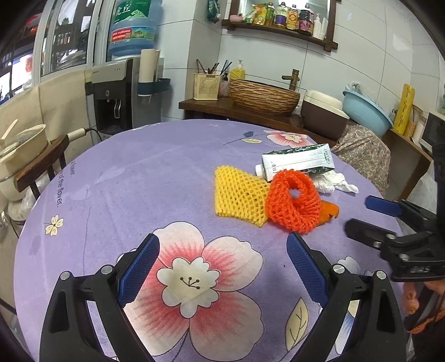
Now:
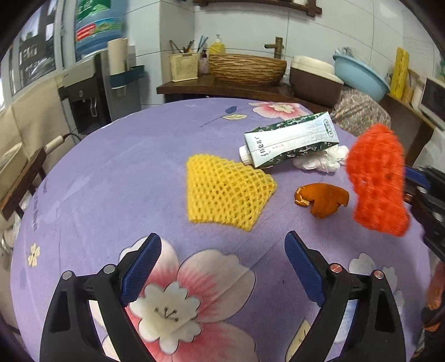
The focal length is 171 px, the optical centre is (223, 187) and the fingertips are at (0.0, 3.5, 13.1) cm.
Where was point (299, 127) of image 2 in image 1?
[304, 154]
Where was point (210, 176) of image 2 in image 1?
[234, 183]
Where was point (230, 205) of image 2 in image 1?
[247, 206]
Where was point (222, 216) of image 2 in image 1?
[242, 213]
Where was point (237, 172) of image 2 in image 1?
[254, 183]
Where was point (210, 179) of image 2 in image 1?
[233, 185]
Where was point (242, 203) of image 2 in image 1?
[257, 206]
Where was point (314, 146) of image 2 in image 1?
[314, 169]
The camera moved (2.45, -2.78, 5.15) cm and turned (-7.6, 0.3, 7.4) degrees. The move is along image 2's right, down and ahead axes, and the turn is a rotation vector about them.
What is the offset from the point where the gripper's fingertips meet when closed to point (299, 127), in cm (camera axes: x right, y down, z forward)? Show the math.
In image 1: (304, 154)
Lens distortion: too large to triangulate
Depth ≈ 18.6 cm
Right of the camera ≈ 9.3 cm
Down from the camera ≈ -7.2 cm
From the fingertips = (right, down, depth) - fingertips = (9.3, -7.2, 18.6) - (0.0, 3.5, 13.1) = (9.3, -10.7, 5.5) cm
Between the fingers? no
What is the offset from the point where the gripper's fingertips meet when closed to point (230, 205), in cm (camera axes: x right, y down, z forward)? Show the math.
In image 1: (247, 206)
Lens distortion: small
Without the rotation = (247, 206) rotated by (7.6, -0.3, -7.4) degrees = (247, 180)
Disparity in y = 180 - 205 = -25 px
Pixels from centre = 180 - 187 = -7 px
Depth = (focal length * move down - pixels from centre * move ahead) / disparity = (171 * (-2.78) - (-7) * 5.15) / (-25) = (-475.38 - (-36.05)) / (-25) = -439.33 / (-25) = 17.6 cm
Right of the camera = (x - centre x) * depth / focal length = (230 - 223) * 17.6 / 171 = 0.7 cm
Down from the camera = (y - centre y) * depth / focal length = (205 - 187) * 17.6 / 171 = 1.9 cm
From the fingertips = (right, down, depth) - fingertips = (0.7, 1.9, 17.6) - (0.0, 3.5, 13.1) = (0.7, -1.6, 4.5) cm
Between the fingers? no
